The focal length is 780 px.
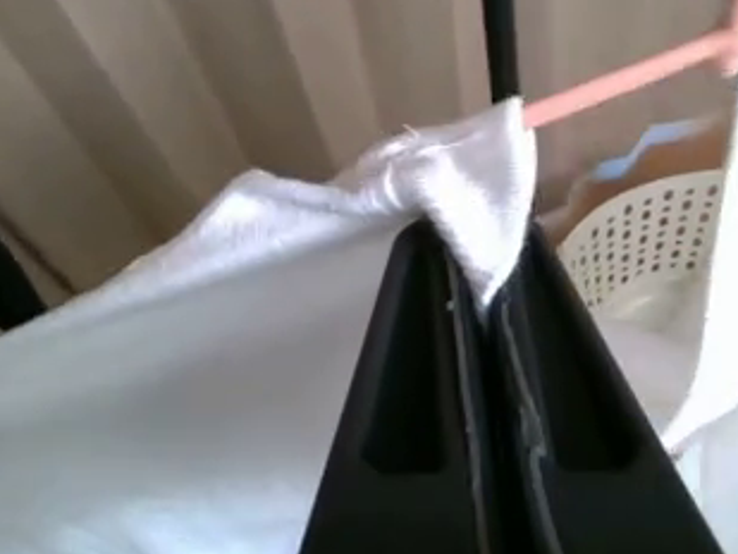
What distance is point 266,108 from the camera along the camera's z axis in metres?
1.048

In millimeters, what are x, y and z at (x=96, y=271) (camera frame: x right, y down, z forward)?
(-379, -9, 1105)

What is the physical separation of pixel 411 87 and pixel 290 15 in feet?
0.782

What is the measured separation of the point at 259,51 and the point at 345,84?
0.144m

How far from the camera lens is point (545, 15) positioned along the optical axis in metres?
1.092

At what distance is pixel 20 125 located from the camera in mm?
887

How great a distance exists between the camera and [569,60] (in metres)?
1.193

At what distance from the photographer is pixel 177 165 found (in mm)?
1051

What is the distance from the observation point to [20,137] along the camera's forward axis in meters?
0.896

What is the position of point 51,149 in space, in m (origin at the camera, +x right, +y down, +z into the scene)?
(-0.373, -0.151, 0.932)

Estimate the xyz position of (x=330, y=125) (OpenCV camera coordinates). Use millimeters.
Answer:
(-53, -219, 1122)

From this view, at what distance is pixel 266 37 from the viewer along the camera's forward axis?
3.157 feet

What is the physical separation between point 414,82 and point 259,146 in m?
0.241

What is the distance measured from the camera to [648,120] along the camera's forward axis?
1.404 m

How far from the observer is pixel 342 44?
3.343 feet
